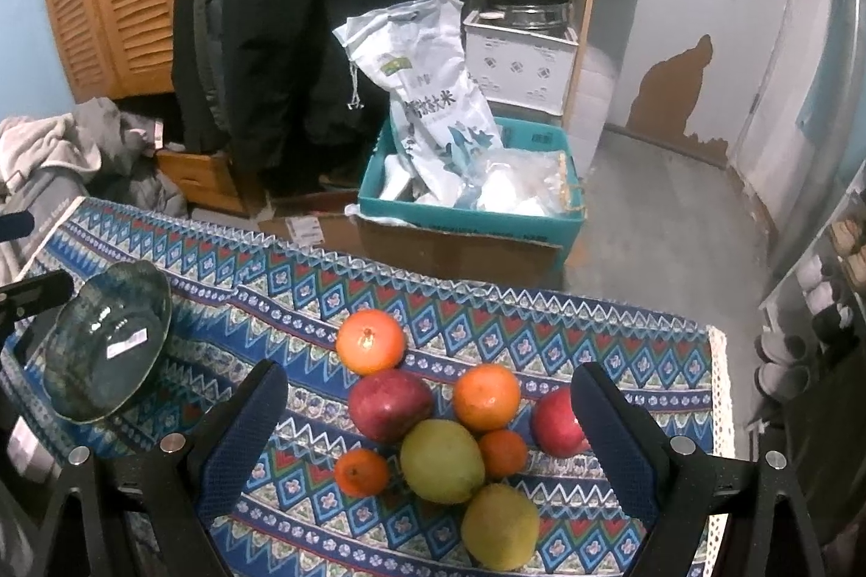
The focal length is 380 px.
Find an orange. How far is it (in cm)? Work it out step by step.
Position in the image: (488, 391)
Endpoints: (453, 398), (519, 398)
Size in the image = 519 - 453 = 66 px
Actual size ≈ 5.9 cm
Distance from the camera = focal length × actual size / size in the image = 380 × 5.9 / 66 = 34.0 cm
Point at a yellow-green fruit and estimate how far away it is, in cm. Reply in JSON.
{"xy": [440, 457], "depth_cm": 26.9}
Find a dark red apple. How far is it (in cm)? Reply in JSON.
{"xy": [386, 402], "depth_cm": 29.2}
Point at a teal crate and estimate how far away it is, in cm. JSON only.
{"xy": [525, 136], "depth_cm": 70.0}
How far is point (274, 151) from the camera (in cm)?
65.2
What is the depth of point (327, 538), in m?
0.26
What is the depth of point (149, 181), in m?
0.86
